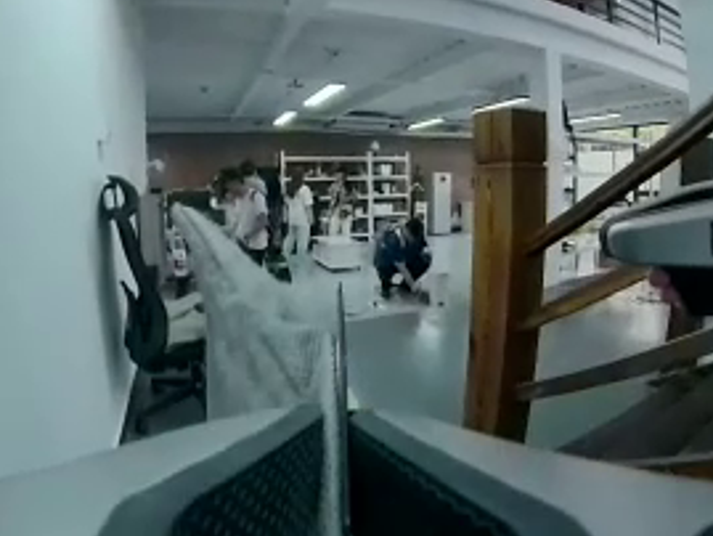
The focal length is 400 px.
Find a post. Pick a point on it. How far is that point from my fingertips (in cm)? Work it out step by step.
Where the fingertips would meet: at (358, 404), depth ≈ 11.0 cm
Post: at (510, 141), depth ≈ 98.9 cm
Ahead = object depth - fingertip depth = 98.9 - 11.0 = 87.9 cm
Right of the fingertips ≈ 46.2 cm
Down from the fingertips ≈ -26.0 cm
Straight-line distance = √(ahead² + right² + down²) = √(87.9² + 46.2² + (-26.0)²) = 102.6 cm
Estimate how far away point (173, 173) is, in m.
5.671
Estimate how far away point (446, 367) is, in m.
2.350
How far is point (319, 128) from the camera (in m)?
5.743
